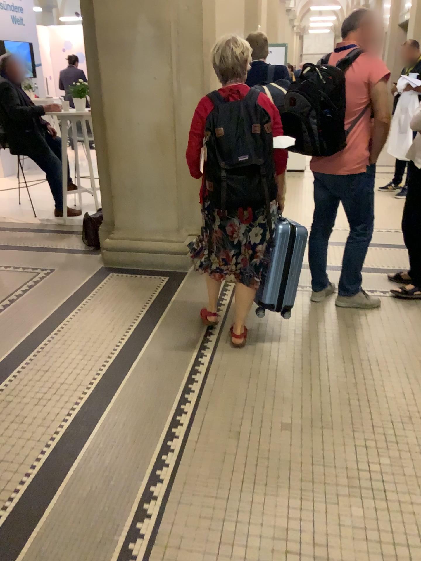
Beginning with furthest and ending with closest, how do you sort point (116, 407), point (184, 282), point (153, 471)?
point (184, 282) → point (116, 407) → point (153, 471)

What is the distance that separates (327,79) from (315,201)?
77 cm

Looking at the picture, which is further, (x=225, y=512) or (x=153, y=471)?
(x=153, y=471)

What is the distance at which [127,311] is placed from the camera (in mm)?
3127

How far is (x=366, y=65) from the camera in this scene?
2551mm

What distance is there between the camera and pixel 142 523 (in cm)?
163

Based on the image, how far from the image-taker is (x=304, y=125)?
8.52ft

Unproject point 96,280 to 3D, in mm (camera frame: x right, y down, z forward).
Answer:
(-886, 13, 3617)

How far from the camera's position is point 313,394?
2.29 m

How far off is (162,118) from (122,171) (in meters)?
0.50

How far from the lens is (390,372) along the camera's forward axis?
244 cm

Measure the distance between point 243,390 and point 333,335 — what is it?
0.75 metres

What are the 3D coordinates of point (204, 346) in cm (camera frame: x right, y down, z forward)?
(-4, 39, 272)

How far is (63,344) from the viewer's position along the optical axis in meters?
2.74

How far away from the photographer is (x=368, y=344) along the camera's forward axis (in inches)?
106

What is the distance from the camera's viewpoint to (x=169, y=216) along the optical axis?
145 inches

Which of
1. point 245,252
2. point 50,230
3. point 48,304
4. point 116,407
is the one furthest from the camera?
point 50,230

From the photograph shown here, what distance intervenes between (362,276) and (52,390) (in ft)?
7.69

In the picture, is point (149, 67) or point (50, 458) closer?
point (50, 458)

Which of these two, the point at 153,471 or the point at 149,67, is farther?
the point at 149,67

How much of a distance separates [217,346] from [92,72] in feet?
7.10

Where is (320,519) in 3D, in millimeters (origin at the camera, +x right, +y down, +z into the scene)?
(380, 840, 1638)

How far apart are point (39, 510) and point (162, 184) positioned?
2.47 metres
